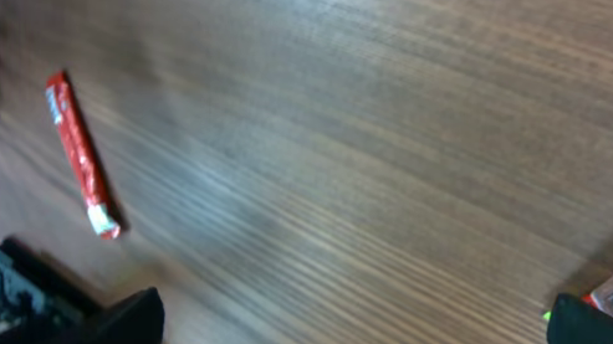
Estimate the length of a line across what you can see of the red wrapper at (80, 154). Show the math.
True size: about 15.4 cm
Opposite edges: (52, 76), (111, 238)
Size in pixels = sqrt((111 - 52)^2 + (238 - 76)^2) = 172 px
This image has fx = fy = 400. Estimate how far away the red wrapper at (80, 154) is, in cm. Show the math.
Depth = focal length * true size / size in pixels = 400 * 15.4 / 172 = 35.8 cm
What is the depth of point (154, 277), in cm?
36.5
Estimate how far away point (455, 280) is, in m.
0.242
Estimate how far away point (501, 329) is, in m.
0.237
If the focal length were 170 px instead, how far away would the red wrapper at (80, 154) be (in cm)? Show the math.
Depth = focal length * true size / size in pixels = 170 * 15.4 / 172 = 15.2 cm
